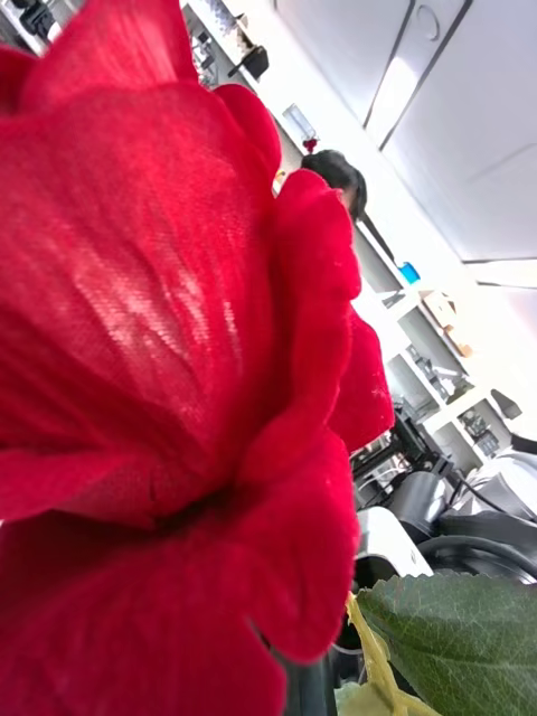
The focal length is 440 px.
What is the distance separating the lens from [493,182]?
150.23 inches

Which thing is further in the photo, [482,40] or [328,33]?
[328,33]

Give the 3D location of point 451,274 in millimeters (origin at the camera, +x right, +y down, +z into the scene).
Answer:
(2307, -1043, 5441)

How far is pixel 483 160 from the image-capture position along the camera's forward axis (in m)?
3.711

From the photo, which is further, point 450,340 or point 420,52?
point 450,340

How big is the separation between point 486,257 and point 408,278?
891 millimetres

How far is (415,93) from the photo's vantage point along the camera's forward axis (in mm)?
3814

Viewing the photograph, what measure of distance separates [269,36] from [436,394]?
4.758 metres

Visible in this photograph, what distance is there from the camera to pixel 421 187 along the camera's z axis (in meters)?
5.101

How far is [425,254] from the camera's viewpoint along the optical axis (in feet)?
17.834

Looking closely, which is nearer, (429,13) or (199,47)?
(199,47)

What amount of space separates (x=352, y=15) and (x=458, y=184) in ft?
5.911

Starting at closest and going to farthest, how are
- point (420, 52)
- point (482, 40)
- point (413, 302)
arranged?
point (482, 40)
point (420, 52)
point (413, 302)

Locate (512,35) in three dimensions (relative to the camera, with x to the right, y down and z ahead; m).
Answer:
(1.454, -1.908, 2.559)

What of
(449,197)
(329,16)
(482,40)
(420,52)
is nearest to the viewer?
(482,40)

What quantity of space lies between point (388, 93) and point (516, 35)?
183.1 cm

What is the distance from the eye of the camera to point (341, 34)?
163.48 inches

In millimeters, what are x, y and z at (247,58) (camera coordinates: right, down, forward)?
(-217, -3578, 5179)

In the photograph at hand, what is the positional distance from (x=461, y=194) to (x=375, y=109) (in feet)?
4.322

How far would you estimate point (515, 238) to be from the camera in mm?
4171

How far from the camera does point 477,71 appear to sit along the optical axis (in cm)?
301.6

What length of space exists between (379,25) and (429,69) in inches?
23.38

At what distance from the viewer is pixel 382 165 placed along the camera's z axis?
17.497 ft
